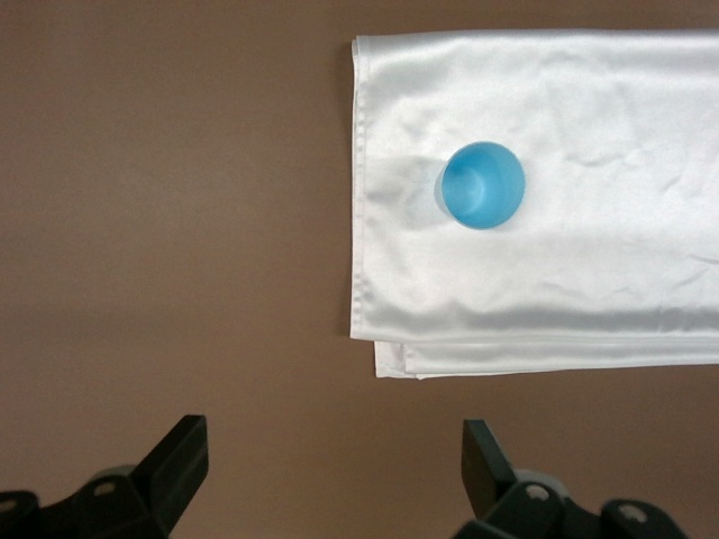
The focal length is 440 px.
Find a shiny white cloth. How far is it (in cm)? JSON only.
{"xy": [600, 275], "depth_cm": 47.7}
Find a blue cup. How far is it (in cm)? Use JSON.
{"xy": [483, 176], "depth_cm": 45.6}
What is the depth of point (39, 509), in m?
0.103
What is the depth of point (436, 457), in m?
0.502
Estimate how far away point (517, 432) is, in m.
0.501
